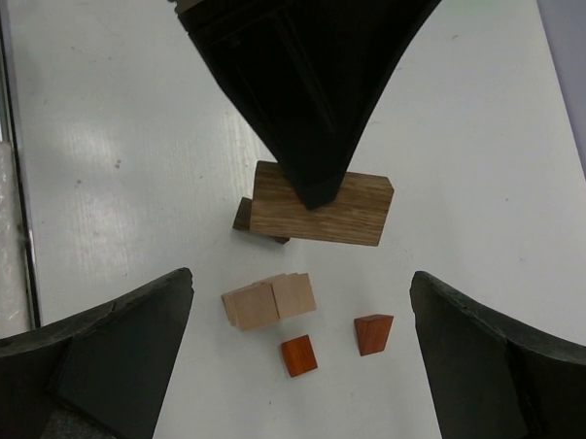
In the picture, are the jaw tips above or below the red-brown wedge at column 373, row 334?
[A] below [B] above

B

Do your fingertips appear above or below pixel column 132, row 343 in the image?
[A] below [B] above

B

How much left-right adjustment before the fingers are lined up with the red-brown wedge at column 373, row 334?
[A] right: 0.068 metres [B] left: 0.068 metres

A

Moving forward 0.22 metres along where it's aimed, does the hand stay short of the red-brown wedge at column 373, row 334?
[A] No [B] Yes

A

